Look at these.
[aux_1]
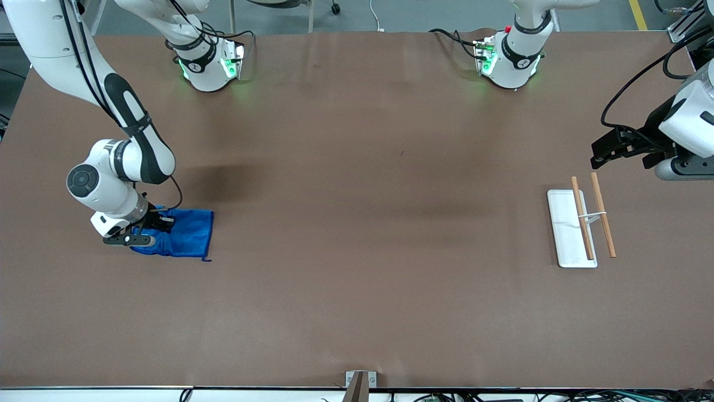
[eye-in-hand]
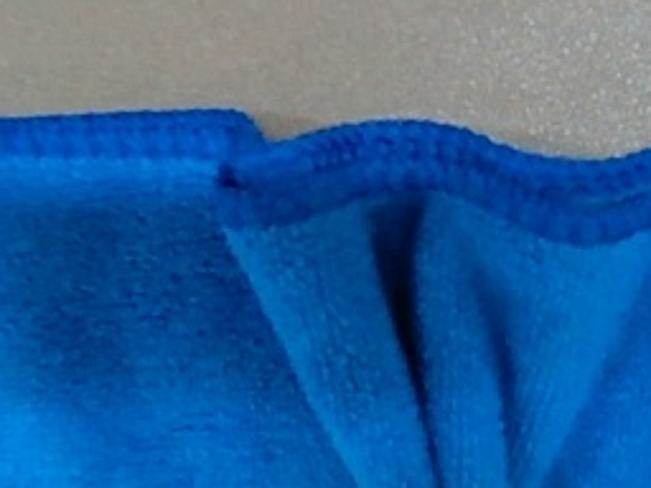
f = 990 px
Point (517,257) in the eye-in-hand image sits 5.3 in from the camera.
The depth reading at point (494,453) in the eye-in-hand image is 5.3 in.
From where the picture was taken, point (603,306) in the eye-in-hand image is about 5.3 in away.
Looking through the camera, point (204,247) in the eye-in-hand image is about 5.7 in away.
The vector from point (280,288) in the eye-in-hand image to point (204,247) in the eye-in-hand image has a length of 0.6 in.
